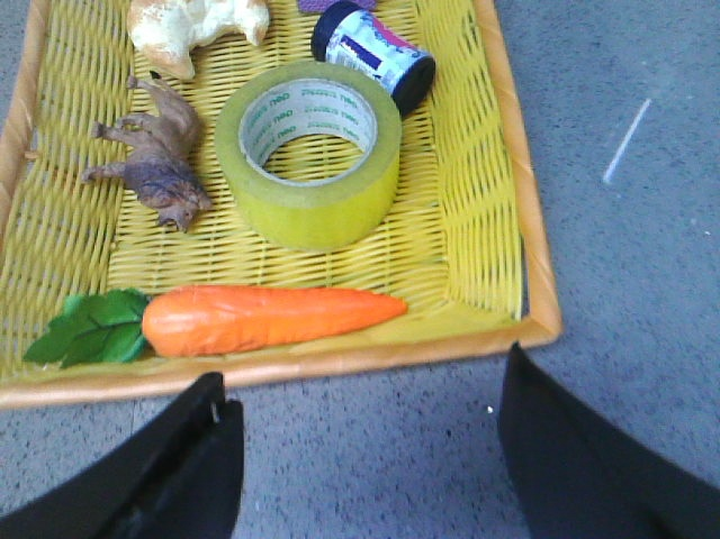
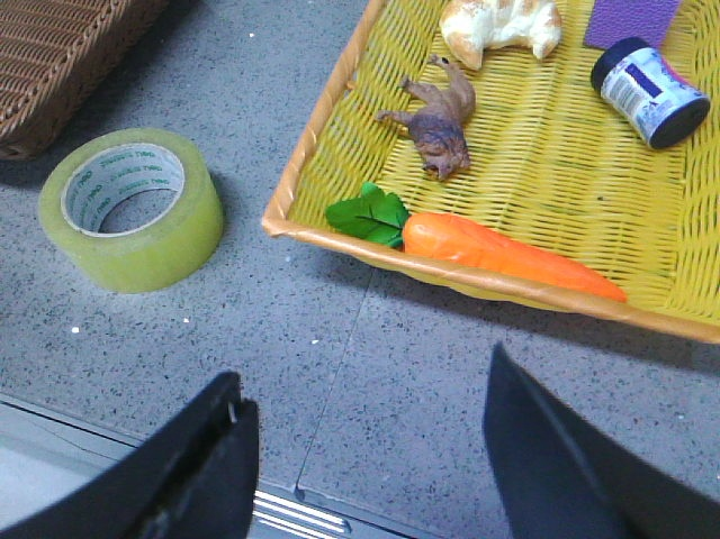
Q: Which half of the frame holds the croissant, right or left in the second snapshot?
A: right
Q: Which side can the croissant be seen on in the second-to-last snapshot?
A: left
